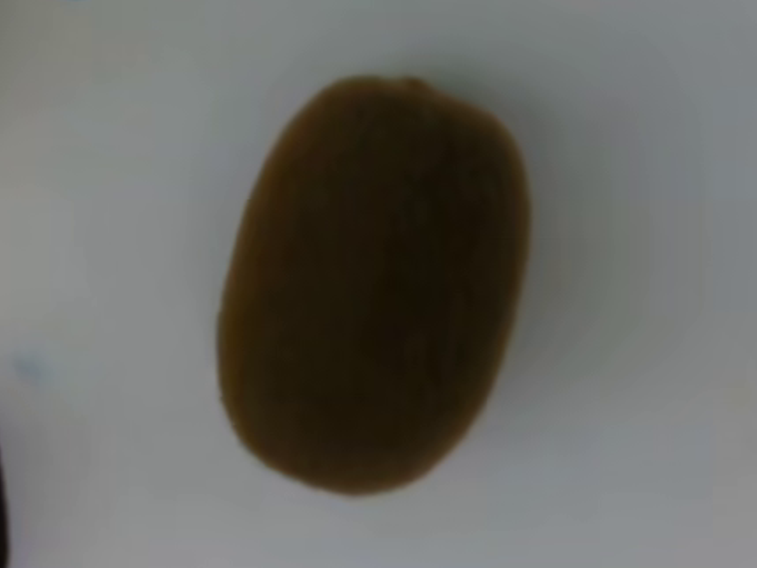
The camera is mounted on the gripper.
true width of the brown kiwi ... 55 millimeters.
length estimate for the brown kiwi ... 77 millimeters.
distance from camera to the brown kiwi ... 191 millimeters.
